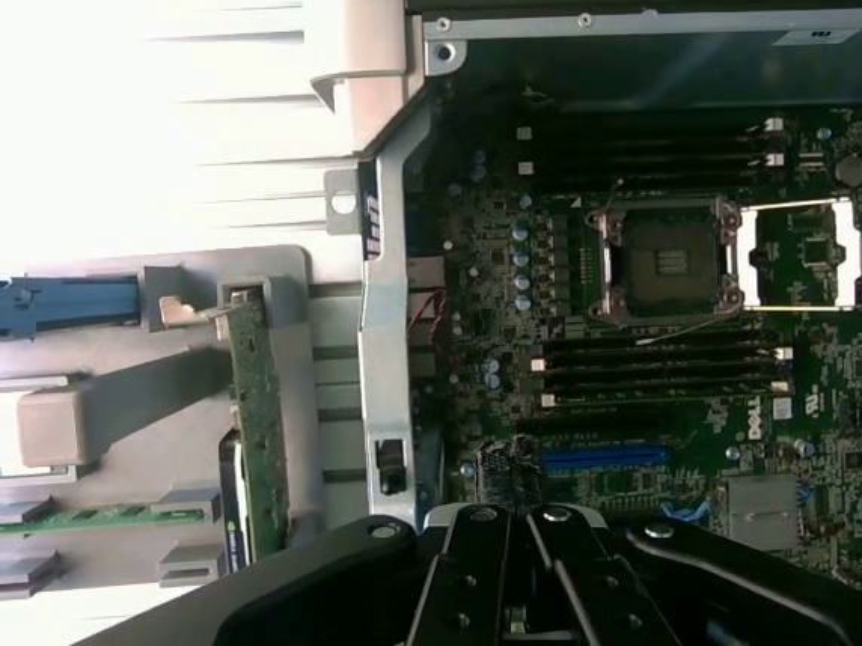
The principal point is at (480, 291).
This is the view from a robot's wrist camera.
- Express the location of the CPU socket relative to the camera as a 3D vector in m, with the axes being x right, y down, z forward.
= (0.114, -0.025, 0.359)
